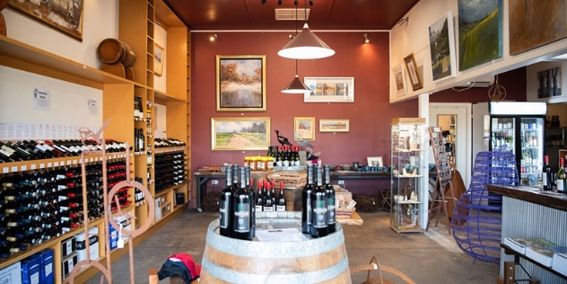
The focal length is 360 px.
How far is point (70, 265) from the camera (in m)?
3.599
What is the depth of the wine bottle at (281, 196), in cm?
349.6
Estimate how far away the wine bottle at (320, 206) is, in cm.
158.6
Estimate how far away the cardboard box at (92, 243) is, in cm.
391.2
